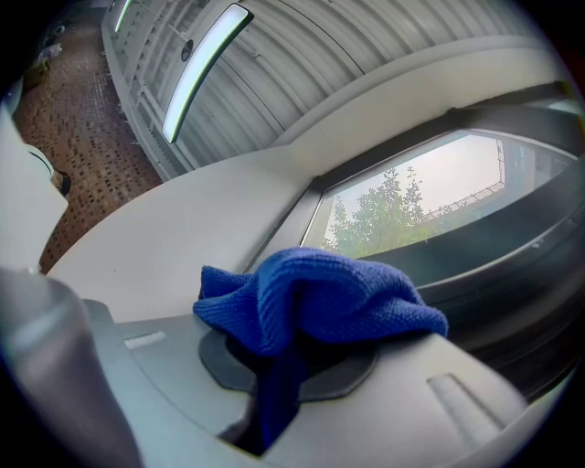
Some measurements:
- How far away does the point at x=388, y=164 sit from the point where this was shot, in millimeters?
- about 609 mm
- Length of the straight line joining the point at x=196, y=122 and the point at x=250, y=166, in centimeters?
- about 150.2 cm
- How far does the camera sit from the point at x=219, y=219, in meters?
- about 0.314 m
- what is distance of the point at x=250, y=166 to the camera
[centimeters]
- about 46.5 cm
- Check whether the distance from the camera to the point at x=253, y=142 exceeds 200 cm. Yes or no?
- no
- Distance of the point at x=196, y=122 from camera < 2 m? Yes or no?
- yes
